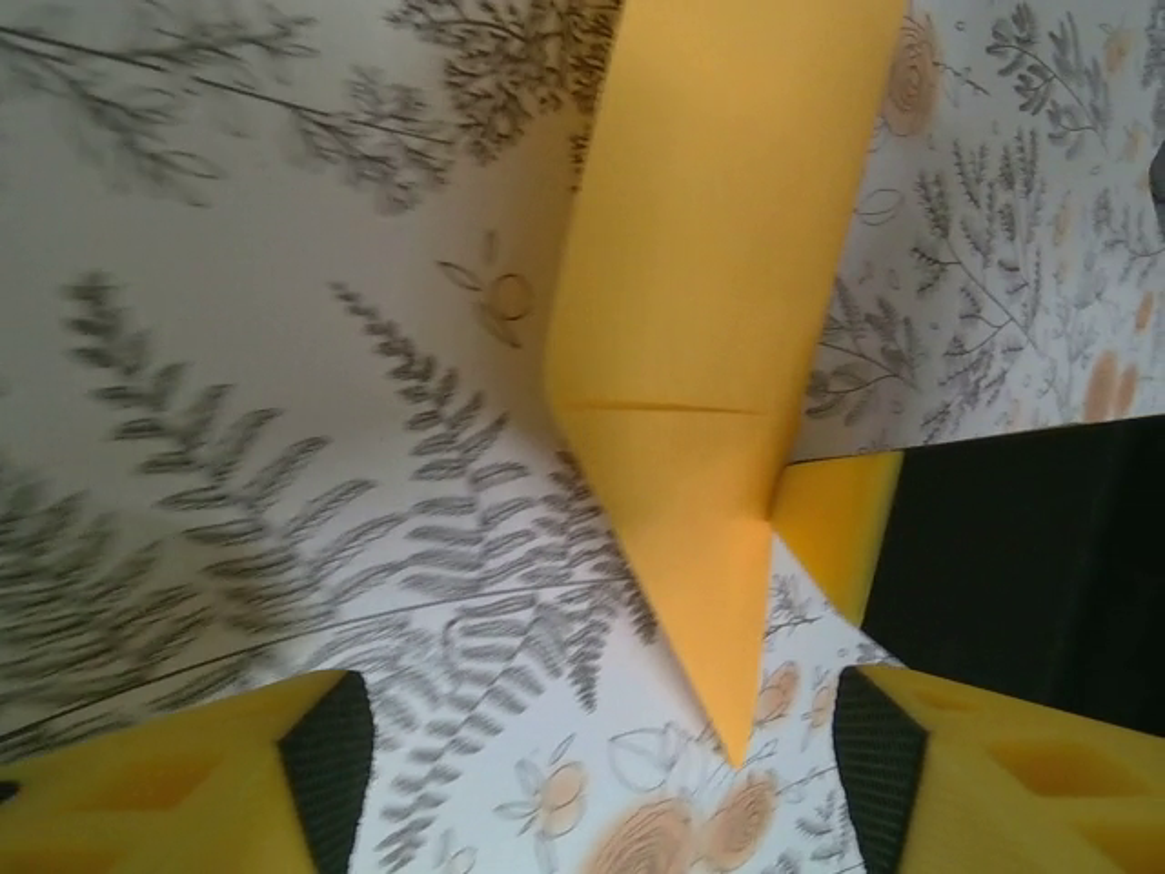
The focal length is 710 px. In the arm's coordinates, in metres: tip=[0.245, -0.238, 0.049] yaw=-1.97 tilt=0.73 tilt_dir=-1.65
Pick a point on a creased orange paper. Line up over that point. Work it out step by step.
Creased orange paper: at (738, 110)
Where the gripper would land: (462, 602)
Offset right in the picture ≈ 0.057 m
Offset up in the picture ≈ 0.083 m
Picture right, in the arm's axes = (cos(yaw), sin(yaw)) = (cos(-1.97), sin(-1.97)) = (-0.389, -0.921)
Picture up, in the arm's axes = (-sin(yaw), cos(yaw)) = (0.921, -0.389)
Move = offset right × picture right + offset up × picture up = 0.057 × (-0.389, -0.921) + 0.083 × (0.921, -0.389) = (0.054, -0.085) m
Target = tip + move = (0.245, -0.238) + (0.054, -0.085) = (0.299, -0.323) m
Length of the move = √(0.054² + (-0.085)²) = 0.101 m
Lined up to begin with (within 0.02 m)? 0.101 ≥ 0.02, so no
